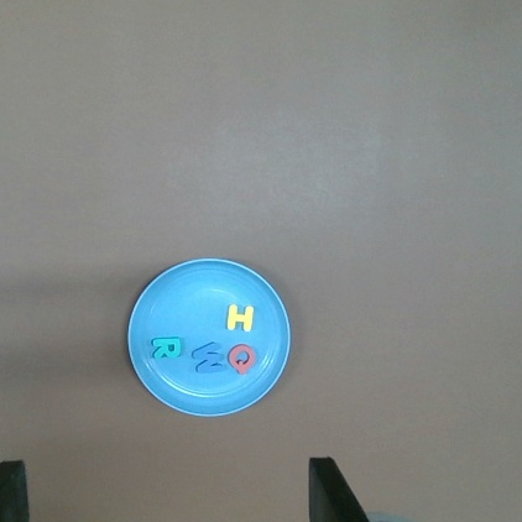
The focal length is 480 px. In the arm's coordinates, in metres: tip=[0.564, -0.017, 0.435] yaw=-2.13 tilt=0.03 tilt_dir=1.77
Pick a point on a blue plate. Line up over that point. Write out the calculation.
Blue plate: pixel (210, 335)
Where the gripper would land: (196, 291)
Error right in the image ≈ 0.017 m
Error up in the image ≈ -0.057 m
Image right, in the arm's axes = (cos(yaw), sin(yaw)) = (cos(-2.13), sin(-2.13)) = (-0.531, -0.848)
Image up, in the arm's axes = (-sin(yaw), cos(yaw)) = (0.848, -0.531)
Move = error right × image right + error up × image up = 0.017 × (-0.531, -0.848) + (-0.057) × (0.848, -0.531) = (-0.057, 0.016) m
Target = tip + move = (0.564, -0.017) + (-0.057, 0.016) = (0.507, -0.001) m
Distance to move = √((-0.057)² + 0.016²) = 0.059 m
Lined up to begin with (within 0.02 m)? 0.059 ≥ 0.02, so no
